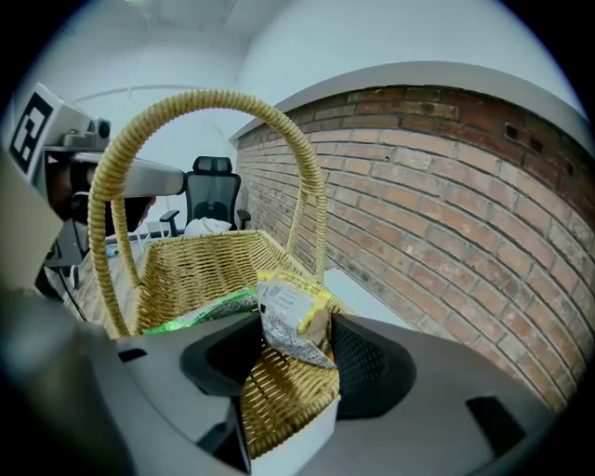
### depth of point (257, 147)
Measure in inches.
42.5 inches

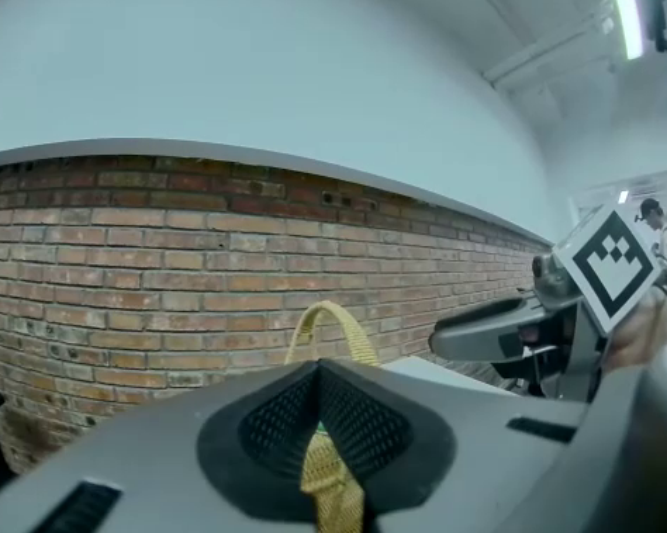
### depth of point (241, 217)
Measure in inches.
23.2 inches

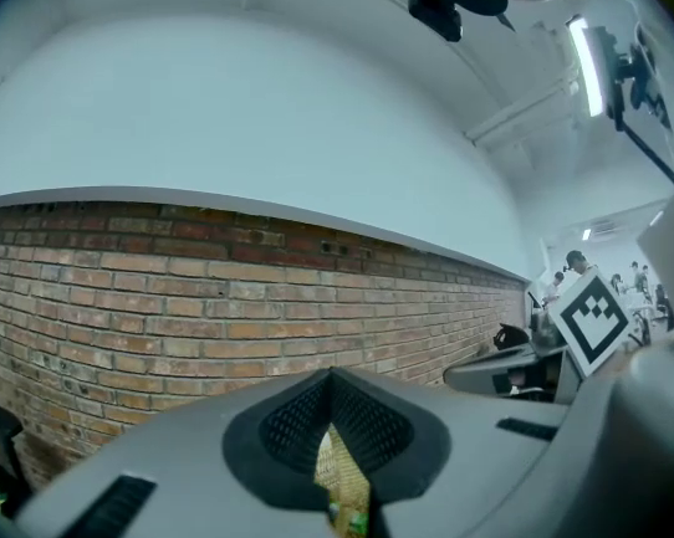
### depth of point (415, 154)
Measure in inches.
34.4 inches

